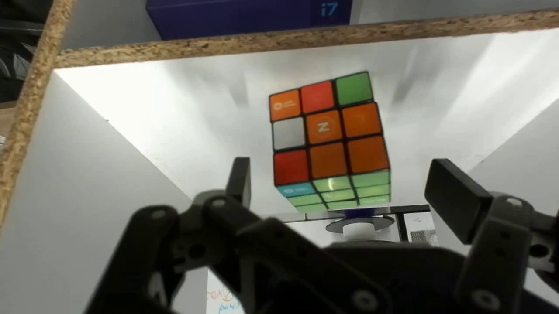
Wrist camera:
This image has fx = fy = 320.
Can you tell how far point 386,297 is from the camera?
75 mm

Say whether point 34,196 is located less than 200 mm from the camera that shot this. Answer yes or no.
yes

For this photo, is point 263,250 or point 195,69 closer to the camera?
point 263,250

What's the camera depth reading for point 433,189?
147 mm

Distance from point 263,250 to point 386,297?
32 mm

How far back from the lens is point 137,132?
202 mm

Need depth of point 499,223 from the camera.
98 mm

